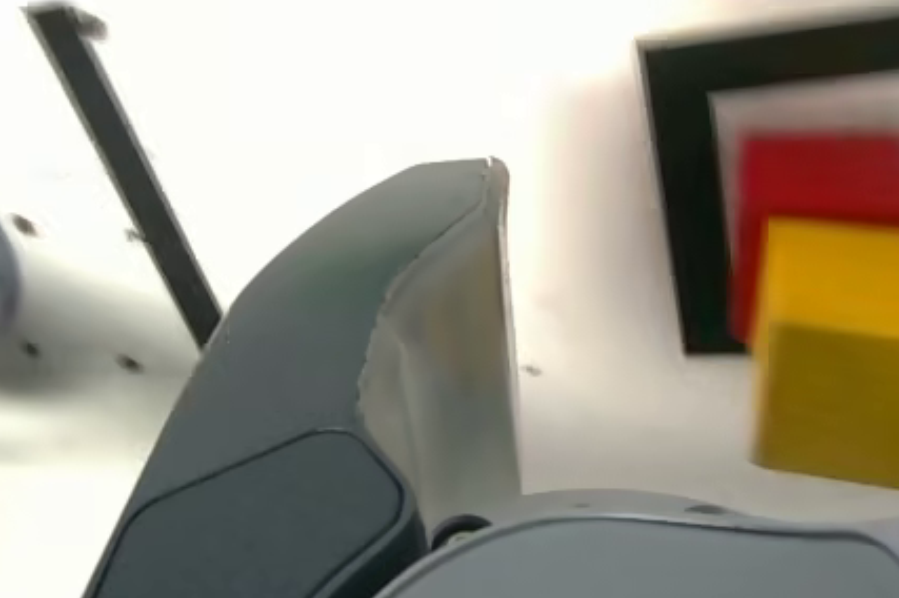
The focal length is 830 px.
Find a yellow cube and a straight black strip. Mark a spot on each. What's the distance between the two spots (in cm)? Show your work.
Yellow cube: pixel (874, 348), depth ~ 15.7 cm
Straight black strip: pixel (70, 53), depth ~ 26.8 cm
Difference across the image ~ 22.7 cm
Depth difference = 26.8 - 15.7 = 11.1 cm
Total distance = sqrt(difference across the image**2 + depth difference**2) = sqrt(22.7**2 + 11.1**2) = 25.3 cm
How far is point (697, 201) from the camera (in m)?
0.238
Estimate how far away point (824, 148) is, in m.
0.210
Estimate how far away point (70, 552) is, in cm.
44.6
